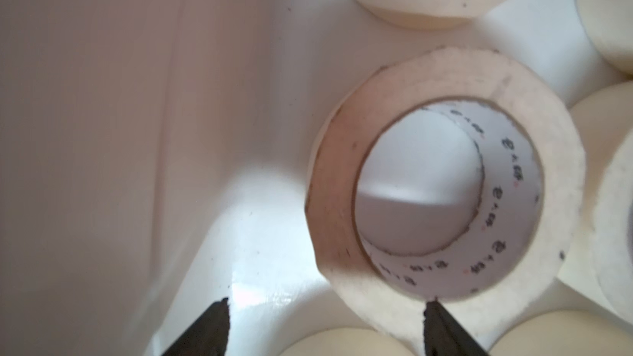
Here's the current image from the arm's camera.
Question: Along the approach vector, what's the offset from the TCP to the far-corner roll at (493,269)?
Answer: 0.8 inches more.

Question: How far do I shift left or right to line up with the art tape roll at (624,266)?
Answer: Looks like 5.3 inches to the right.

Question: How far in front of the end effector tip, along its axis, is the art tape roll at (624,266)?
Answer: The art tape roll at (624,266) is 0.8 inches ahead.

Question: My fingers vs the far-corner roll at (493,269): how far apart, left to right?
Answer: About 3.0 inches to the right.

